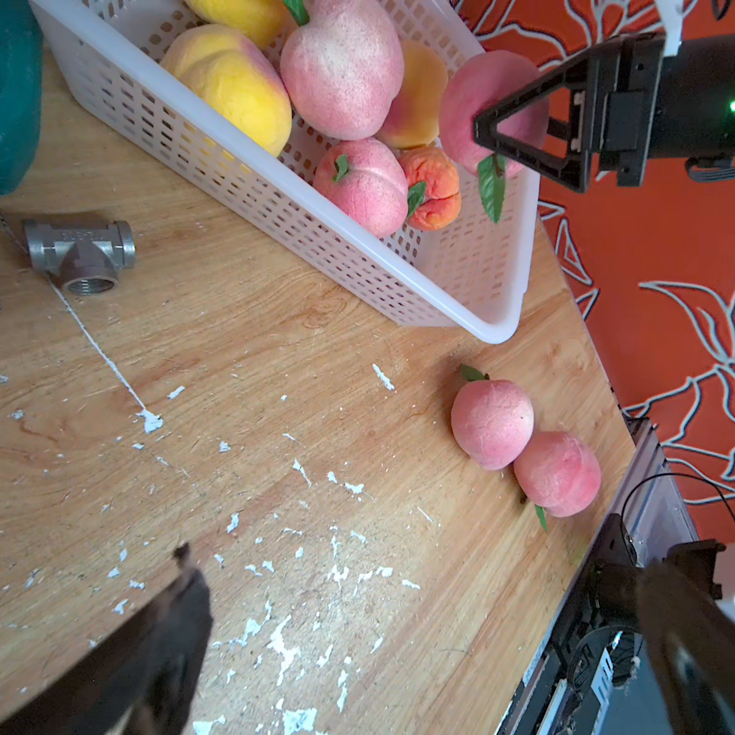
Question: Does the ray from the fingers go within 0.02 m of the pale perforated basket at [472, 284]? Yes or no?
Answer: no

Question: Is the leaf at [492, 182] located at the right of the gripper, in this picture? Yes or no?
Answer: yes

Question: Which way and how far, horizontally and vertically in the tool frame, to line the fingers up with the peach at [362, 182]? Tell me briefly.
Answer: Move 3.4 cm left and 5.9 cm up.

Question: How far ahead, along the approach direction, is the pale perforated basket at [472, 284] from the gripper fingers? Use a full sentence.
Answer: Ignoring sideways offset, the pale perforated basket at [472, 284] is ahead of the fingertips along the gripper's pointing direction by 28.4 cm.

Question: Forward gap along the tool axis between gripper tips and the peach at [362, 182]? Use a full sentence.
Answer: The fingertips would come level with the peach at [362, 182] after a forward move of 25.1 cm.

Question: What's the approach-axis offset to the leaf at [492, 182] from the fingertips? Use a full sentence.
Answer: Depth-wise, along the approach, the leaf at [492, 182] lies in front of the fingers by 25.6 cm.

